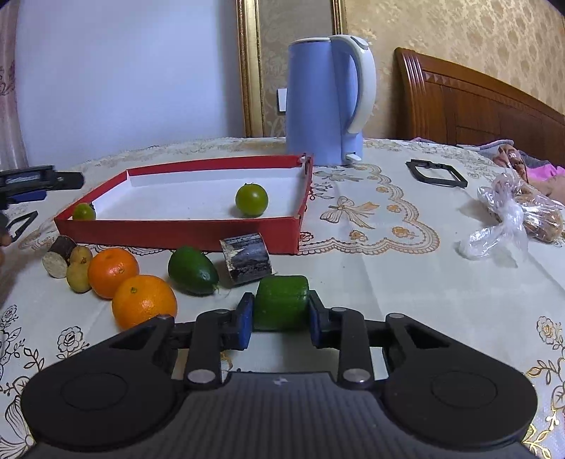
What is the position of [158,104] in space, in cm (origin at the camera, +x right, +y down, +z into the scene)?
(-50.3, -54.6, 91.9)

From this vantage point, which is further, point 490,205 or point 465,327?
point 490,205

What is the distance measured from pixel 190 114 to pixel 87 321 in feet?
3.296

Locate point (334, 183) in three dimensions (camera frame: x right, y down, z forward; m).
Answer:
(0.078, -0.075, 0.364)

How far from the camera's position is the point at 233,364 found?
0.438ft

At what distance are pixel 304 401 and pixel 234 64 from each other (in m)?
1.109

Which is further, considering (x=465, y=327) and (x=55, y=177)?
(x=55, y=177)

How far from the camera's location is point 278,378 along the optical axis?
2.23 inches

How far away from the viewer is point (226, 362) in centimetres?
13.4

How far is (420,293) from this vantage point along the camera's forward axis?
170mm

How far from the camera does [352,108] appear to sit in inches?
15.45

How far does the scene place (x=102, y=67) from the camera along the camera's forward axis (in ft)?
2.572

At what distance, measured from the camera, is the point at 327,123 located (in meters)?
0.408

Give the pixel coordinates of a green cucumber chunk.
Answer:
(280, 300)

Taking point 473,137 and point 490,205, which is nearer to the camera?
point 490,205

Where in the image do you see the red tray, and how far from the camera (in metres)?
(176, 231), 0.224 metres

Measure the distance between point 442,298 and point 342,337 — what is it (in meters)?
0.132

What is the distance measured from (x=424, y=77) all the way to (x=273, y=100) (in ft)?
2.127

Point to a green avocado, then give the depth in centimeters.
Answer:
(192, 270), 17.7 centimeters

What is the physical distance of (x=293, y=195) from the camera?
324mm

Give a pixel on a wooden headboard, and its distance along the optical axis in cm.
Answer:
[476, 106], 87.7 cm

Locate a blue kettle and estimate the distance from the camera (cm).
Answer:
[325,102], 39.3 cm
